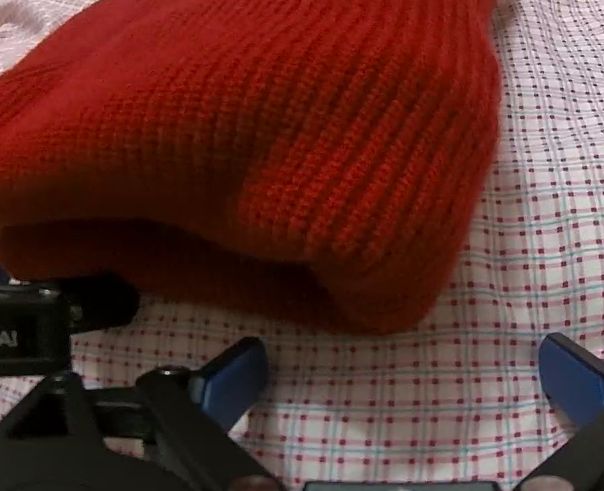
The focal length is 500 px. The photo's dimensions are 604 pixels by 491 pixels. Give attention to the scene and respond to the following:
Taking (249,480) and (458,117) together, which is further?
(458,117)

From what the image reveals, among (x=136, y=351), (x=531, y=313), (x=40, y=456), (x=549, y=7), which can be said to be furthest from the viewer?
(x=549, y=7)

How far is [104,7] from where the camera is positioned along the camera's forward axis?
193 mm

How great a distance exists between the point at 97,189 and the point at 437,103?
3.15 inches

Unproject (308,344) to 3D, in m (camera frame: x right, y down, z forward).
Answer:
(0.001, 0.029, 0.145)

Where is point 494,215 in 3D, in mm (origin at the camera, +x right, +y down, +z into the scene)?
(58, -9, 146)

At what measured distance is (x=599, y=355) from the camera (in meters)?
0.12

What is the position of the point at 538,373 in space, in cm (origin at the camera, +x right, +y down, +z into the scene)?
(6.4, 3.6, 12.5)

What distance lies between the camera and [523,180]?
0.15 m

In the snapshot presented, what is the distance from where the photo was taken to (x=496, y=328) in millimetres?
131

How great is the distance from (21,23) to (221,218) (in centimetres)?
49.0

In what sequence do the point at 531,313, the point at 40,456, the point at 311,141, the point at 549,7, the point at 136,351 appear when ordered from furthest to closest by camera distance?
the point at 549,7
the point at 136,351
the point at 531,313
the point at 311,141
the point at 40,456

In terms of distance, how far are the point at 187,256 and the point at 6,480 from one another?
0.09 metres

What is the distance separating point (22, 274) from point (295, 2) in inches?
4.28

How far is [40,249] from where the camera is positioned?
5.29 inches

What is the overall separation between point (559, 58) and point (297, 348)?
0.17 meters

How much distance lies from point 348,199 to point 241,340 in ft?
0.20

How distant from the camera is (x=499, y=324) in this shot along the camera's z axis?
0.13 meters

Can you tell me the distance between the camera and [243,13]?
0.11 meters

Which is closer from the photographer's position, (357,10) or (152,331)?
(357,10)

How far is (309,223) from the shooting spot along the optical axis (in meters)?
0.10

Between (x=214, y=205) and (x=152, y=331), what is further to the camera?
(x=152, y=331)

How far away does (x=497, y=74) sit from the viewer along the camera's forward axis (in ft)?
0.38
